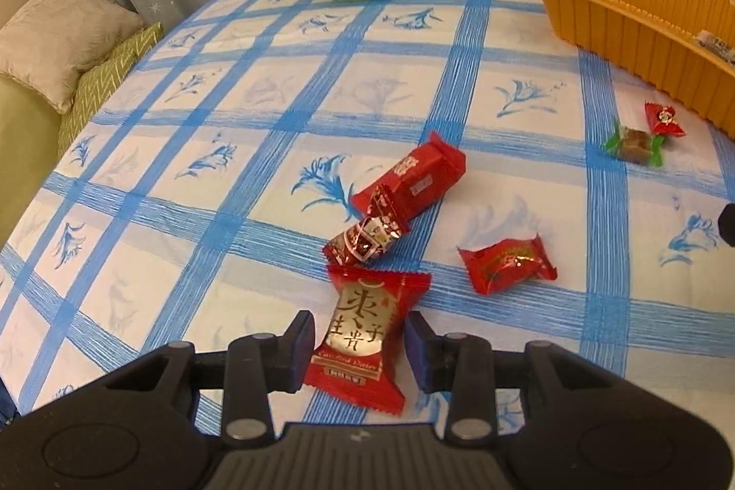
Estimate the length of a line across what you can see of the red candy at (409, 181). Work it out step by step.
Actual size ≈ 3.0 cm
Edge pixels: (396, 164), (429, 205)
Size in pixels = √((429 - 396)² + (205 - 164)²) = 53 px
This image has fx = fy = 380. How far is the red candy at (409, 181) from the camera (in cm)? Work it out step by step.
Distance = focal length · actual size / size in pixels = 380 · 3.0 / 53 = 21.5 cm
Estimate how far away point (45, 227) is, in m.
0.31
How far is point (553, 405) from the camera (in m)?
0.06
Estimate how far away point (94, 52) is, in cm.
84.2
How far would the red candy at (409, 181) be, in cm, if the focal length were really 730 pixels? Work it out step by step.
Distance = focal length · actual size / size in pixels = 730 · 3.0 / 53 = 41.3 cm
